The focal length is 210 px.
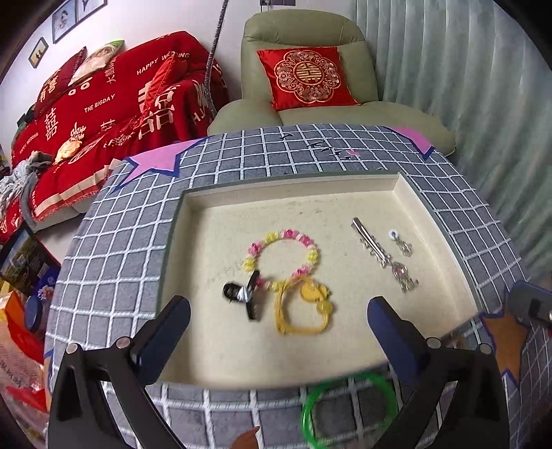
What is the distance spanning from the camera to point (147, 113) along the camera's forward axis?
619 millimetres

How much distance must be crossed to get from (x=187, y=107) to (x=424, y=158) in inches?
31.03

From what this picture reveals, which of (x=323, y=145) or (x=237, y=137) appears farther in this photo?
(x=237, y=137)

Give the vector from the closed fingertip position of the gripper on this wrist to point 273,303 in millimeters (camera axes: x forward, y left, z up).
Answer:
(49, 4, -24)

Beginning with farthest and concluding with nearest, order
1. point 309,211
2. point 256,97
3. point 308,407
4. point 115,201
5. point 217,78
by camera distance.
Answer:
1. point 217,78
2. point 256,97
3. point 115,201
4. point 309,211
5. point 308,407

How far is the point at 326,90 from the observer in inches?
30.78

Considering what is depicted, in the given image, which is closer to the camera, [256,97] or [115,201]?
[115,201]

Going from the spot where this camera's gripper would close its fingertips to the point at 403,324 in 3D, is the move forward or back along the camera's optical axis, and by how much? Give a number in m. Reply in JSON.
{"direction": "back", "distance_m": 0.054}

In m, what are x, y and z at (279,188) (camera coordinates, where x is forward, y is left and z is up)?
(0.252, -0.001, 0.058)

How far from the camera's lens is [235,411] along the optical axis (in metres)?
0.123

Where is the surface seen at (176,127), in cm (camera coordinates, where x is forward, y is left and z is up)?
(68.4, 39.6, 42.5)

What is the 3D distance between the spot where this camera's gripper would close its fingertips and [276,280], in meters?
0.063

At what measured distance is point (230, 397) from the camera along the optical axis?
13.1 cm

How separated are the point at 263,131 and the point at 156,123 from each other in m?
0.549

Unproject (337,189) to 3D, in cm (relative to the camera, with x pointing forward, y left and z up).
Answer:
(26.2, -7.6, 6.1)

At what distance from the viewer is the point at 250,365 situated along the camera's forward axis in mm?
147

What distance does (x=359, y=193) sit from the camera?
0.877 ft

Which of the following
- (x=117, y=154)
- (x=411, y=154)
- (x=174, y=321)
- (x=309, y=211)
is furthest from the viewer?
(x=117, y=154)

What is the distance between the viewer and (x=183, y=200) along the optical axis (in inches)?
9.13

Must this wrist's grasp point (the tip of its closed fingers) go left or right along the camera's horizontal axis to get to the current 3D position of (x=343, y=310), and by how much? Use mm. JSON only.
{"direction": "right", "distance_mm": 57}

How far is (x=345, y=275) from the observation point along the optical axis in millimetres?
194

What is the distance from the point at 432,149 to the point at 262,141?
392 mm

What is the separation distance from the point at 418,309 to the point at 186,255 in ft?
0.800

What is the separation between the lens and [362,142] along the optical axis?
0.373 metres

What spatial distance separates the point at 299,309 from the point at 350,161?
25.9cm

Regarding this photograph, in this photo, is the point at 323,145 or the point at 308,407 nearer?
the point at 308,407

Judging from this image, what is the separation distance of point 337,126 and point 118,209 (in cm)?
46.5
